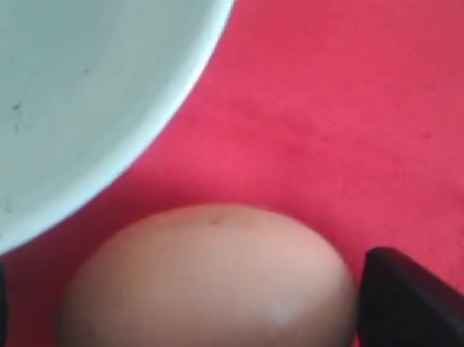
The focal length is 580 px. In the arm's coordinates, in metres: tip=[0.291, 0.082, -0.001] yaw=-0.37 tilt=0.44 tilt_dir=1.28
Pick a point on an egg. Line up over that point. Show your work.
Egg: at (207, 320)
Going straight down, the gripper lands at: (188, 290)
Gap right in the picture ≈ 0.004 m
Gap up in the picture ≈ -0.001 m
Picture right, in the arm's axes = (cos(yaw), sin(yaw)) = (cos(-0.37), sin(-0.37)) = (0.932, -0.362)
Picture up, in the arm's axes = (-sin(yaw), cos(yaw)) = (0.362, 0.932)
Move = gap right × picture right + gap up × picture up = 0.004 × (0.932, -0.362) + (-0.001) × (0.362, 0.932) = (0.003, -0.002) m
Goal = tip + move = (0.291, 0.082) + (0.003, -0.002) = (0.294, 0.080) m
Distance to move = √(0.003² + (-0.002)²) = 0.004 m
Lined up already (within 0.02 m)? 0.004 < 0.02, so yes
